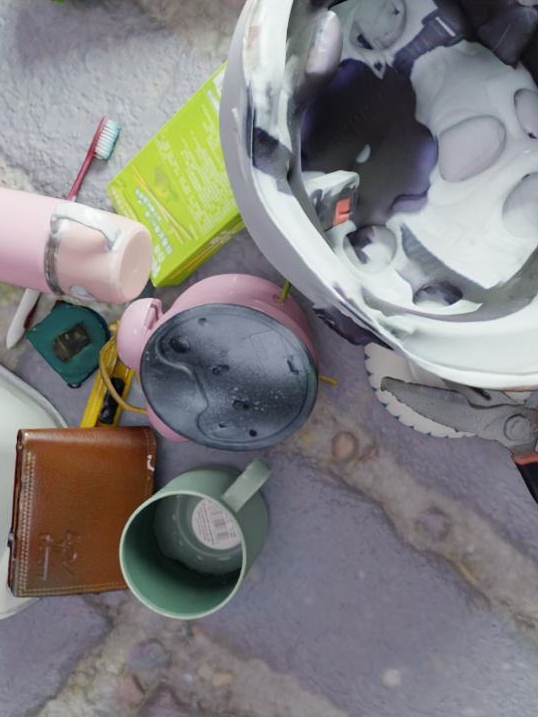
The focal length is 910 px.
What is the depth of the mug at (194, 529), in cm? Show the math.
Edge pixels: (196, 468), (196, 619)
Actual size ≈ 10.2 cm
Size in pixels = 619 - 468 = 151 px
Distance = focal length × actual size / size in pixels = 910 × 10.2 / 151 = 61.5 cm
